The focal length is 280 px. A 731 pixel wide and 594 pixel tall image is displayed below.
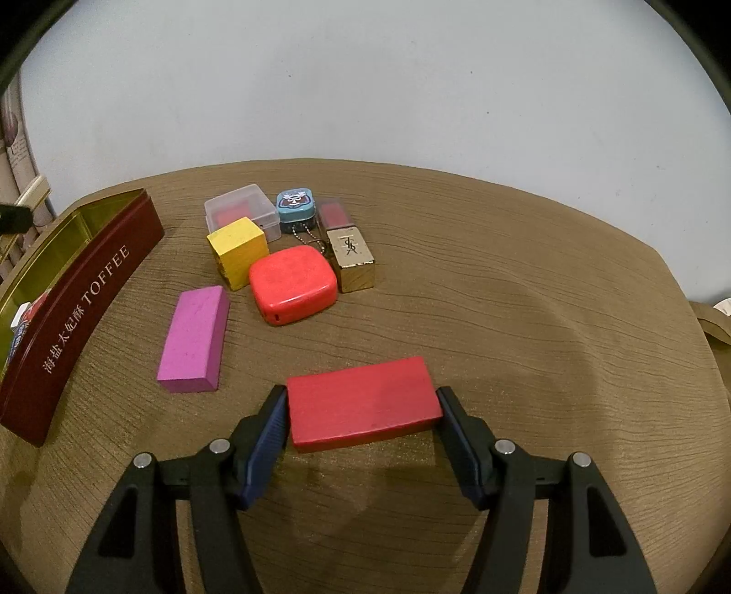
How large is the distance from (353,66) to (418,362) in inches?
13.08

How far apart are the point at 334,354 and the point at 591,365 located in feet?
0.55

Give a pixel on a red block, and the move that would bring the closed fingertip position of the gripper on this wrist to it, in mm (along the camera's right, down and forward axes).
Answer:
(363, 407), offset (-1, 1, -22)

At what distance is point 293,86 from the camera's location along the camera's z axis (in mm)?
267

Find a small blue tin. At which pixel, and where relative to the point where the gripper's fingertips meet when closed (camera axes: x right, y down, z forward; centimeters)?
(295, 206), offset (-5.3, -11.8, 7.7)

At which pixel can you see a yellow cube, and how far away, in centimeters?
(237, 249), 15.8 centimeters

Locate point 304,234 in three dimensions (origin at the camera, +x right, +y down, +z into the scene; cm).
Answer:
(-4.6, -6.1, 21.6)

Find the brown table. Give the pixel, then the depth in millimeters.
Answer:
[525,320], 166 millimeters

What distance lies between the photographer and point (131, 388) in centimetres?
12.8

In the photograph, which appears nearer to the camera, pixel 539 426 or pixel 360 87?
pixel 539 426

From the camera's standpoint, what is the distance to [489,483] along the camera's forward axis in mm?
64

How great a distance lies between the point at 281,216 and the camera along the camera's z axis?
8.05 inches

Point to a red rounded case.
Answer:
(292,283)

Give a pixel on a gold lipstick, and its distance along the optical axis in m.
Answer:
[352,256], 0.167 m

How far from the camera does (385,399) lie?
109 mm

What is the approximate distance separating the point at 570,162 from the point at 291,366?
0.39m

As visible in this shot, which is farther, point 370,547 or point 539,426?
point 539,426

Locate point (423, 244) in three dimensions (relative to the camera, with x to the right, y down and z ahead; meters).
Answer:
(0.047, -0.053, 0.215)

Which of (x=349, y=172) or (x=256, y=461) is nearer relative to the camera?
(x=256, y=461)

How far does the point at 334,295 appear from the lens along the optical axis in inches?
6.34

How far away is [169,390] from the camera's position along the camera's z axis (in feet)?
0.41

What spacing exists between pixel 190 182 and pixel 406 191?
0.31 m

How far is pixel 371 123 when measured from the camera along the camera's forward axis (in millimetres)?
294
